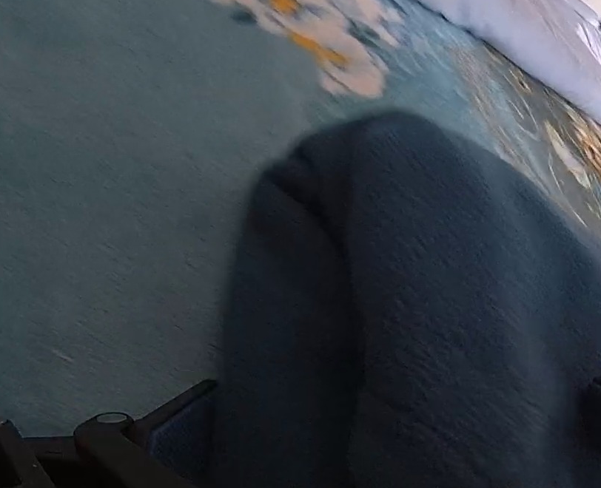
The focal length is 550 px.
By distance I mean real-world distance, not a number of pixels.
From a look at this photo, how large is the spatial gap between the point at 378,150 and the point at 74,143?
0.308ft

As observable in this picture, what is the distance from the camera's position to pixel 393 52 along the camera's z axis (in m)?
0.360

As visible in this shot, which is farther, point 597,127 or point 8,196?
point 597,127

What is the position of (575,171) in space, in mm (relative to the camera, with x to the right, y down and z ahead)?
(289, -80, 532)

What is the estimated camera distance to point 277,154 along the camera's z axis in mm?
227

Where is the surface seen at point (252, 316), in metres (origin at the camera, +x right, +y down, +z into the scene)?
(-0.014, 0.021, 0.159)

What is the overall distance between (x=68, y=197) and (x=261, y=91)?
0.382ft

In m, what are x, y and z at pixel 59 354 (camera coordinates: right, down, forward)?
(-0.061, 0.027, 0.128)

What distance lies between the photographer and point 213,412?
5.20 inches

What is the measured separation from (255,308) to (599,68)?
0.859m

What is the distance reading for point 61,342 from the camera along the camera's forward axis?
5.11 inches

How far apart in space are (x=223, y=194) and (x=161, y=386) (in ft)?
0.250

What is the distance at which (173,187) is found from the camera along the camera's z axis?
0.181 metres

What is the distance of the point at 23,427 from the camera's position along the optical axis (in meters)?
0.112

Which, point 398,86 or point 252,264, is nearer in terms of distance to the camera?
point 252,264

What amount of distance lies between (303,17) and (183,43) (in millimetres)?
107

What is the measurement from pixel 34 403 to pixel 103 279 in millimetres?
41

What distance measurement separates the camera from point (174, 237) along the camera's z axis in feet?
0.561

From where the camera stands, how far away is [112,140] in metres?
0.172

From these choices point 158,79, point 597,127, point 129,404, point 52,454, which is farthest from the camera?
point 597,127

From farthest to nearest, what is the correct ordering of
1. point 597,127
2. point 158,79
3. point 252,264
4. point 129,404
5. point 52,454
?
point 597,127
point 158,79
point 252,264
point 129,404
point 52,454

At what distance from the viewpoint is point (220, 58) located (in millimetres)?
233
